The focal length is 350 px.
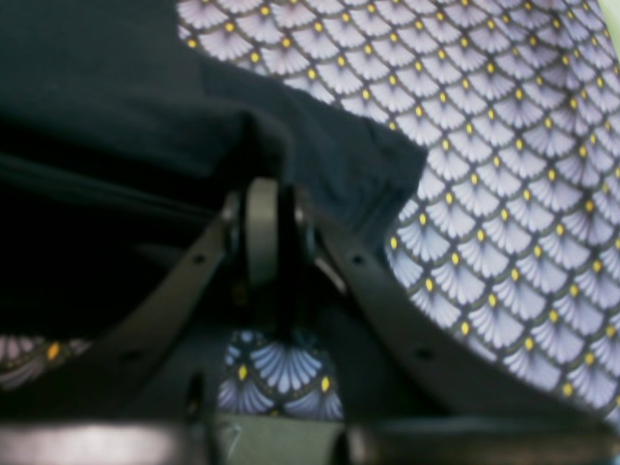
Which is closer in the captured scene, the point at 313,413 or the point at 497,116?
the point at 313,413

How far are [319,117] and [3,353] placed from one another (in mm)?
171

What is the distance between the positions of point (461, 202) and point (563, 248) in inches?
2.82

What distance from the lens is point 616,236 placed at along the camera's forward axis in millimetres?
250

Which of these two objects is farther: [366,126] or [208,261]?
[366,126]

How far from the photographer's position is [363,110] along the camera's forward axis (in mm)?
228

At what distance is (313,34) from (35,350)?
0.233 m

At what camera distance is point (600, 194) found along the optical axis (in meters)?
0.257

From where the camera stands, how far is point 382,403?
6.5cm

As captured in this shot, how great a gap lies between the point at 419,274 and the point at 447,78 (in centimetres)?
15.1

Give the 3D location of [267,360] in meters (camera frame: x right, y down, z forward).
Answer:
(-0.020, 0.058, 0.159)

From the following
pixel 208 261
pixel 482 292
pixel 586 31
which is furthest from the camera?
pixel 586 31

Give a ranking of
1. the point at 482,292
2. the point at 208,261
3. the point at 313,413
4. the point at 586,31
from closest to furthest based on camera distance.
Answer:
the point at 208,261 → the point at 313,413 → the point at 482,292 → the point at 586,31

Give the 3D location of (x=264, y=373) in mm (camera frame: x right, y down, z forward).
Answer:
(-21, 63, 157)

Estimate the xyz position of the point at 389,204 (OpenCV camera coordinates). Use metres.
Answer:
(0.042, -0.015, 0.191)

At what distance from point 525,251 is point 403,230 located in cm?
8.2

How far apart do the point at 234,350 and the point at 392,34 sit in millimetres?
239

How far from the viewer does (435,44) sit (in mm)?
269

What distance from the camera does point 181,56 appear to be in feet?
0.576

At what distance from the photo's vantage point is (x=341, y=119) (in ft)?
0.625

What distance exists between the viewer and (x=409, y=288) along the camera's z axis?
19.6cm

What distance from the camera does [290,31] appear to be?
23.0cm

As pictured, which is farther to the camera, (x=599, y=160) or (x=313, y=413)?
(x=599, y=160)
